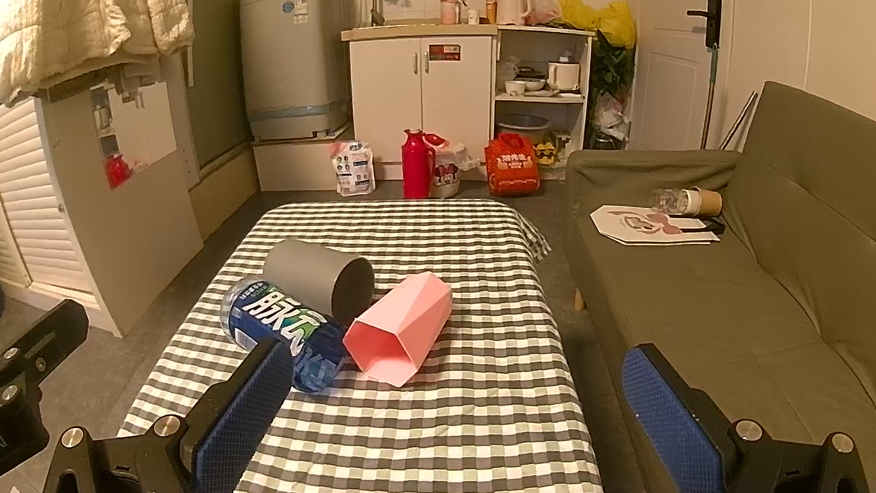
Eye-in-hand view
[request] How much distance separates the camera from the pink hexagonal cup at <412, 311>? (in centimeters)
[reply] ~32 cm
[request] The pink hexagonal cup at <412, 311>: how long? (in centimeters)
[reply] ~11 cm
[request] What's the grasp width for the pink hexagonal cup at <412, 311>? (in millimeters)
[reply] ~58 mm
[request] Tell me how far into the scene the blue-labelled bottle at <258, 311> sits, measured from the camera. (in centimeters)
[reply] ~29 cm
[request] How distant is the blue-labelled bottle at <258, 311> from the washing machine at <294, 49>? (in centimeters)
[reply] ~173 cm
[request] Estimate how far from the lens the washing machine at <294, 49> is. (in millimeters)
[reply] ~1626 mm
